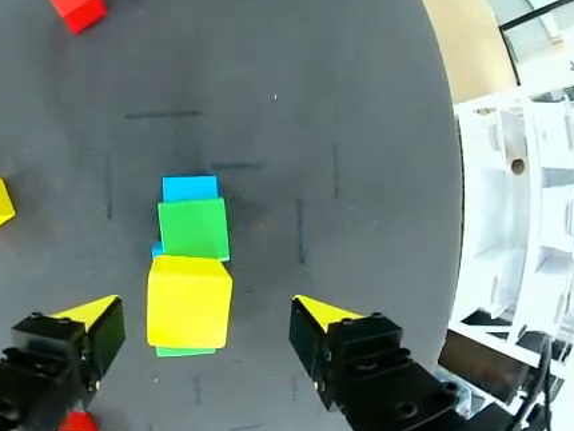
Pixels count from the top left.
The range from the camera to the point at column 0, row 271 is 122 mm.
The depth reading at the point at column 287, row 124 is 194 mm.
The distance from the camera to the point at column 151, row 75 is 156 mm.
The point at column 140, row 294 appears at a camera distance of 165 mm.
